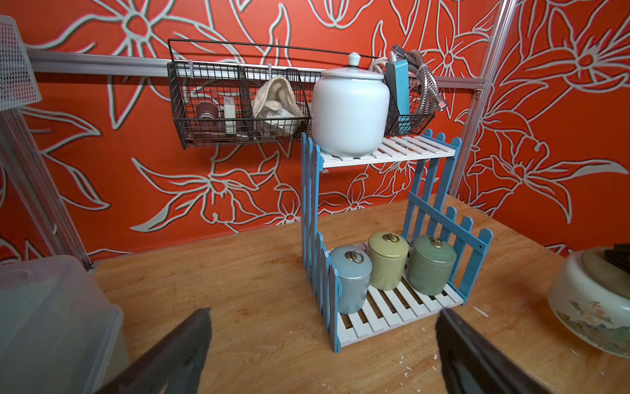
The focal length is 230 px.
How much distance separates the camera from the point at (479, 186) (cm)? Use a full sentence.

The distance from the camera to the point at (479, 186) is 85.7 cm.

How far is the point at (587, 81) beyond the point at (291, 385) as seen from the camera (cm)? Use a full sentence.

The depth gap between the point at (291, 385) and the farther point at (587, 81) is 21.7 cm.

If I'm looking through this camera, how far away is the point at (388, 308) (cm)? Use a full sentence.

In camera coordinates, the point at (388, 308) has a depth of 43.5 cm.

How far does the point at (217, 152) lie from the point of view of this shot (cm)? Use a full sentence.

The point at (217, 152) appears at a camera distance of 55.7 cm.

Depth to the point at (312, 256), please. Give it in cm. Use a full sentence.

Seen from the camera, the point at (312, 256) lies at a depth of 43.3 cm.

I want to know how far the point at (57, 230) is from the camera. Give it in cm. Use a full sentence.

The depth at the point at (57, 230) is 47.4 cm.

